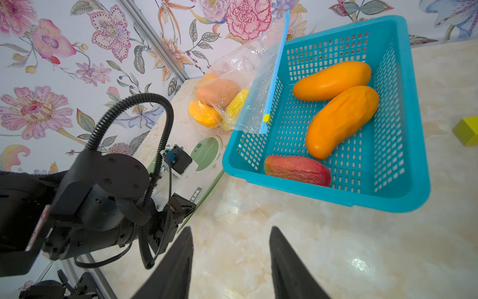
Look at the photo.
How far from the camera would you say the basket at (377,166) is? Report lengths in cm.
Answer:
The basket at (377,166) sits about 26.9 cm away.
Sideways adjustment for the basket at (377,166)? Report lengths in cm.
Answer:
About 23.1 cm right.
The gripper tips — how far from the mango at (302,169)? Report lengths in cm.
Answer:
23.2 cm in a straight line.
